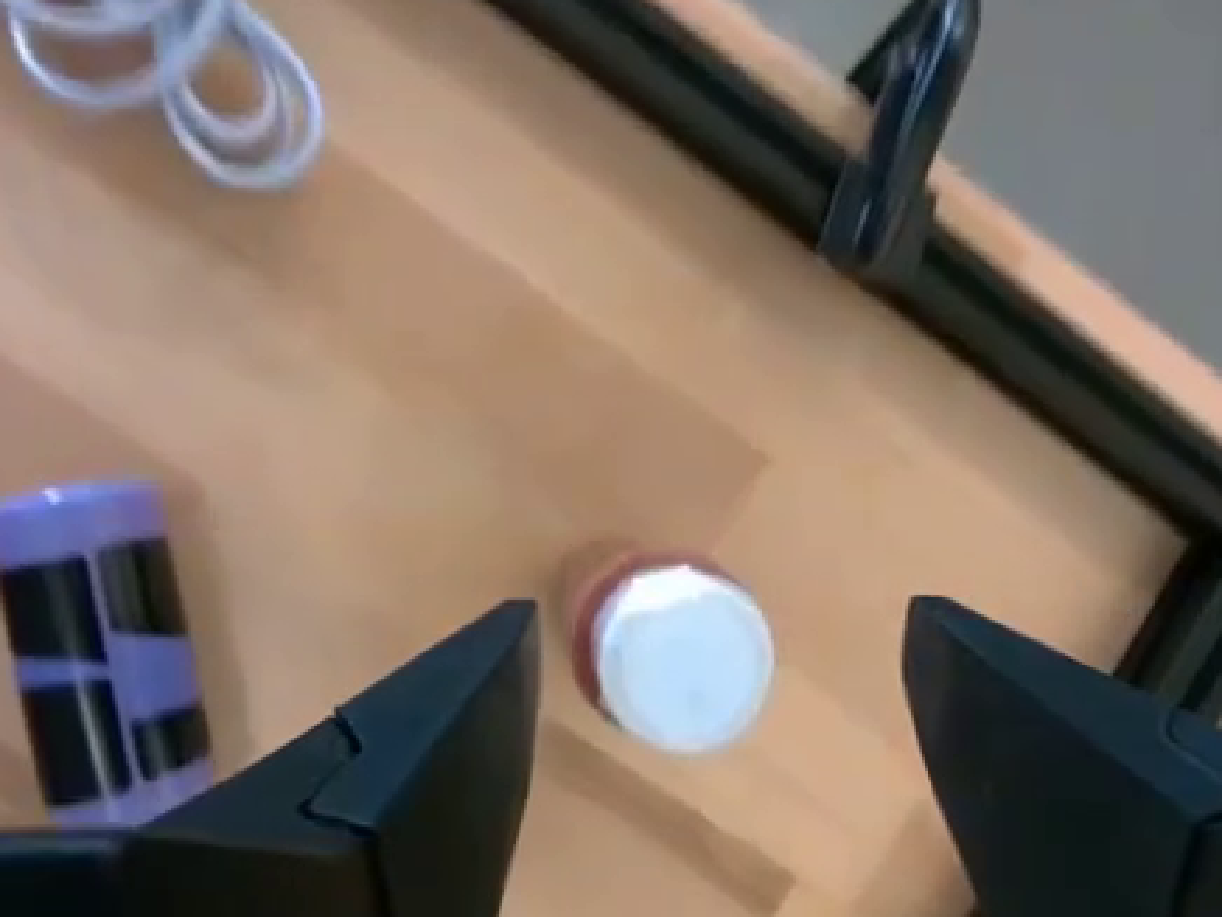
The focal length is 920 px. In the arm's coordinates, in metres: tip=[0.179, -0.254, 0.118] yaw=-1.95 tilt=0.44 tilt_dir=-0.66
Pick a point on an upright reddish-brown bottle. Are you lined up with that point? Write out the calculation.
Upright reddish-brown bottle: at (668, 657)
Spot straight below the gripper: (701, 624)
Offset right in the image ≈ -0.005 m
Offset up in the image ≈ -0.004 m
Image right, in the arm's axes = (cos(yaw), sin(yaw)) = (cos(-1.95), sin(-1.95)) = (-0.370, -0.929)
Image up, in the arm's axes = (-sin(yaw), cos(yaw)) = (0.929, -0.370)
Move = offset right × image right + offset up × image up = -0.005 × (-0.370, -0.929) + (-0.004) × (0.929, -0.370) = (-0.002, 0.006) m
Goal = tip + move = (0.179, -0.254) + (-0.002, 0.006) = (0.177, -0.248) m
Distance to move = √((-0.002)² + 0.006²) = 0.006 m
Lined up (within 0.02 m)? 0.006 < 0.02, so yes
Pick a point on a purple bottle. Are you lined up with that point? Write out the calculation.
Purple bottle: at (93, 635)
Spot straight below the gripper: (701, 624)
Offset right in the image ≈ -0.115 m
Offset up in the image ≈ -0.006 m
Image right, in the arm's axes = (cos(yaw), sin(yaw)) = (cos(-1.95), sin(-1.95)) = (-0.370, -0.929)
Image up, in the arm's axes = (-sin(yaw), cos(yaw)) = (0.929, -0.370)
Move = offset right × image right + offset up × image up = -0.115 × (-0.370, -0.929) + (-0.006) × (0.929, -0.370) = (0.037, 0.109) m
Goal = tip + move = (0.179, -0.254) + (0.037, 0.109) = (0.216, -0.145) m
Distance to move = √(0.037² + 0.109²) = 0.115 m
Lined up (within 0.02 m)? 0.115 ≥ 0.02, so no
